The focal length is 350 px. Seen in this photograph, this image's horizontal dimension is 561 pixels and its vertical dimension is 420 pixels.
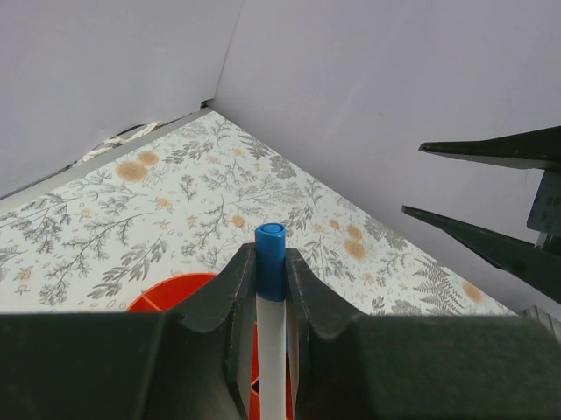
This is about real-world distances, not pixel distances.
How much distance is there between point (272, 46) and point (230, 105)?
0.479 ft

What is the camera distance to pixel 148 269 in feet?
1.261

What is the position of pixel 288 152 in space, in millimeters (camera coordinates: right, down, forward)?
(30, -121, 690)

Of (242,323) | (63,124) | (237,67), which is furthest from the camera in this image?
(237,67)

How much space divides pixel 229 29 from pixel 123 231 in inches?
16.31

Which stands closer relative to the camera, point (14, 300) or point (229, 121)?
point (14, 300)

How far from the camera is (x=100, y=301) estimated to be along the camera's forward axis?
33.9 centimetres

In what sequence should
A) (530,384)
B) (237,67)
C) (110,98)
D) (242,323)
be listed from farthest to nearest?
(237,67)
(110,98)
(242,323)
(530,384)

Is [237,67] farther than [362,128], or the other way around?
[237,67]

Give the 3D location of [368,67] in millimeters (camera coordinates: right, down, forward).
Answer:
(156, -239, 561)

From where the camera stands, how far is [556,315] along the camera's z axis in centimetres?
64.1

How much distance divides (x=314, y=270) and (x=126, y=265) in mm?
246

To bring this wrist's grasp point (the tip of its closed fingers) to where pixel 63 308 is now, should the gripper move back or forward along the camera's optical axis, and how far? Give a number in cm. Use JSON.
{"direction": "forward", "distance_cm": 17.2}

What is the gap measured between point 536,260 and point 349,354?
18.0cm

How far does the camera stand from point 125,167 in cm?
47.6

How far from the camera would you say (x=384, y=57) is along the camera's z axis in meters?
0.545

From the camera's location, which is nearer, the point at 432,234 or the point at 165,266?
the point at 165,266

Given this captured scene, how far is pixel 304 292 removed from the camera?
0.093m

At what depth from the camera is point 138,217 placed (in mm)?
426

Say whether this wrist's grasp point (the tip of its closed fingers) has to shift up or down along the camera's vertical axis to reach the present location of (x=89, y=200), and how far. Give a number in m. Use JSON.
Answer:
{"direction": "up", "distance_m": 0.033}

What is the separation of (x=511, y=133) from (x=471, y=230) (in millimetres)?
431

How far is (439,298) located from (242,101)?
50.7 cm

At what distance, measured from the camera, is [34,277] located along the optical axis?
0.329 metres

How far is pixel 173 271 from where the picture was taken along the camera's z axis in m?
0.395

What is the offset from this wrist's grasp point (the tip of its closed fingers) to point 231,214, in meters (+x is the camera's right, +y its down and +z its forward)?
(-0.059, -0.016, 0.346)

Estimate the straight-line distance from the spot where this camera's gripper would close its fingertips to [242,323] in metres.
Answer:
0.070

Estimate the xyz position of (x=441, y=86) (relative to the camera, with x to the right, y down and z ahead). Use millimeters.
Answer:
(262, -198, 531)
